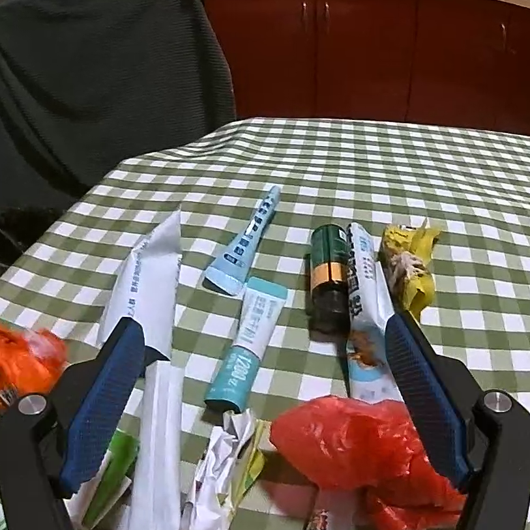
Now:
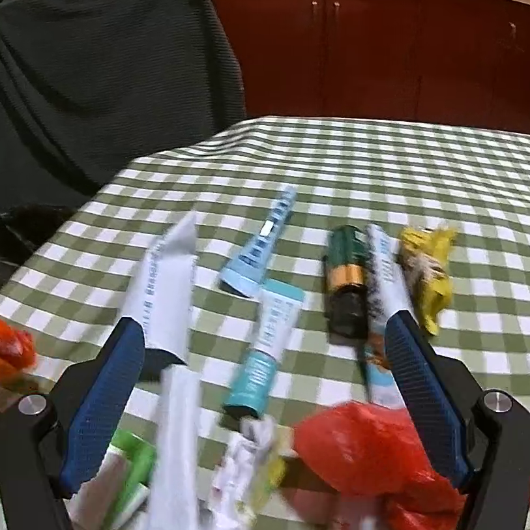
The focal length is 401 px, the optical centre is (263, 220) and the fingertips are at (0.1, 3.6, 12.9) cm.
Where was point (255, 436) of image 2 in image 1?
[236, 430]
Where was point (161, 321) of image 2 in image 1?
[146, 318]
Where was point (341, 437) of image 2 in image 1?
[321, 431]
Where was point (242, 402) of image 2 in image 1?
[223, 397]
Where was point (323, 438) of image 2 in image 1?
[302, 433]
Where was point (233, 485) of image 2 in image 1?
[214, 478]
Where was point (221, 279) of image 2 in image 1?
[205, 278]
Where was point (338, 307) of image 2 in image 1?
[320, 304]
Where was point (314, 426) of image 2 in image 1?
[294, 420]
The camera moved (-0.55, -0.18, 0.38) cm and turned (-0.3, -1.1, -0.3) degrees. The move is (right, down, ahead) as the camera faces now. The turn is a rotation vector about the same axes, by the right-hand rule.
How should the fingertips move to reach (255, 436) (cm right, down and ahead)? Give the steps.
In image 1: (236, 430)
Lens distortion: too large to triangulate
Depth ≈ 13.6 cm
Right of the camera ≈ -0.3 cm
Down from the camera ≈ 8.2 cm
From the fingertips = (right, down, depth) - fingertips = (-0.3, 8.2, 13.6) - (0.1, 3.6, 12.9) = (-0.4, 4.6, 0.7) cm
Would closing now pinch that exact spot? no
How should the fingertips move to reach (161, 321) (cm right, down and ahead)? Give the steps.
In image 1: (146, 318)
Lens distortion: small
With the camera's turn undone = (146, 318) rotated by (0.3, 1.1, 0.3) degrees = (154, 315)
Disparity in x = 154 - 161 = -7 px, too small to triangulate
Depth ≈ 17.7 cm
Right of the camera ≈ -4.7 cm
Down from the camera ≈ 4.6 cm
From the fingertips = (right, down, depth) - fingertips = (-4.7, 4.6, 17.7) - (0.1, 3.6, 12.9) = (-4.8, 1.0, 4.8) cm
Would closing now pinch that exact spot? no
